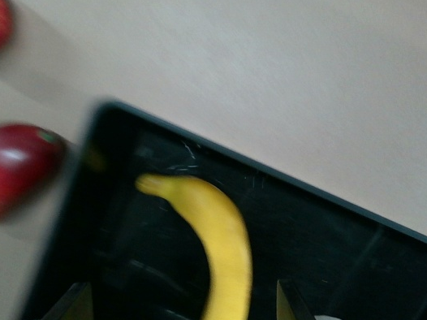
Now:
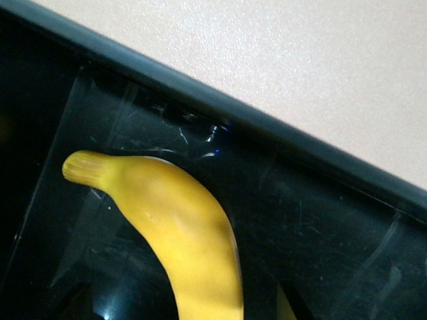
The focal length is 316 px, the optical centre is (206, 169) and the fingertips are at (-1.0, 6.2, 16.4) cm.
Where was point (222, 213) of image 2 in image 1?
[238, 211]
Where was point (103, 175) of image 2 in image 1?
[163, 188]
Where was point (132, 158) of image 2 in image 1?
[180, 178]
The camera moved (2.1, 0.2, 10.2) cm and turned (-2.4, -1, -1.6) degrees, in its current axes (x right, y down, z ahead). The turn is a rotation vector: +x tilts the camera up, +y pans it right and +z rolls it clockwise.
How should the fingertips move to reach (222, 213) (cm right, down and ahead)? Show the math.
Same point in image 1: (238, 211)
Lens distortion: small
With the camera's turn undone = (238, 211) rotated by (2.4, 1, 1.6) degrees = (242, 199)
Parallax in x = 242 - 222 = 20 px
Pixels from centre = 242 - 206 = 36 px
Depth = (focal length · move right - pixels from centre · move ahead) / parallax = (316 · 2.1 - 36 · 10.2) / 20 = (663.6 - 367.2) / 20 = 296.4 / 20 = 14.8 cm
Right of the camera = (x - centre x) · depth / focal length = (222 - 206) · 14.8 / 316 = 0.7 cm
Down from the camera = (y - centre y) · depth / focal length = (213 - 169) · 14.8 / 316 = 2.1 cm
From the fingertips = (right, down, depth) - fingertips = (0.7, 2.1, 14.8) - (-1.0, 6.2, 16.4) = (1.7, -4.1, -1.6) cm
Between the fingers? no
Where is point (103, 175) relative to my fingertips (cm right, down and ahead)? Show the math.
Same point in image 1: (163, 188)
Lens distortion: small
With the camera's turn undone = (163, 188) rotated by (2.4, 1, 1.6) degrees = (168, 174)
Parallax in x = 168 - 103 = 65 px
Pixels from centre = 168 - 206 = -38 px
Depth = (focal length · move right - pixels from centre · move ahead) / parallax = (316 · 2.1 - (-38) · 10.2) / 65 = (663.6 - (-387.6)) / 65 = 1051.2 / 65 = 16.2 cm
Right of the camera = (x - centre x) · depth / focal length = (103 - 206) · 16.2 / 316 = -5.3 cm
Down from the camera = (y - centre y) · depth / focal length = (175 - 169) · 16.2 / 316 = 0.3 cm
From the fingertips = (right, down, depth) - fingertips = (-5.3, 0.3, 16.2) - (-1.0, 6.2, 16.4) = (-4.3, -5.9, -0.2) cm
Between the fingers? no
